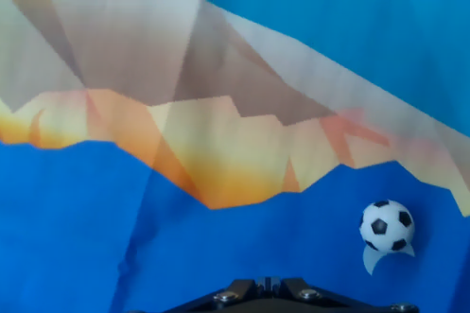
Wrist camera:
What's the distance to the soccer ball from the camera position? A rough figure will do. Answer in a sentence.

It's about 28 centimeters away.

Before I do anything, I need to know how wide the soccer ball is. A rough figure will do. Tell me briefly.

3 centimeters or so.

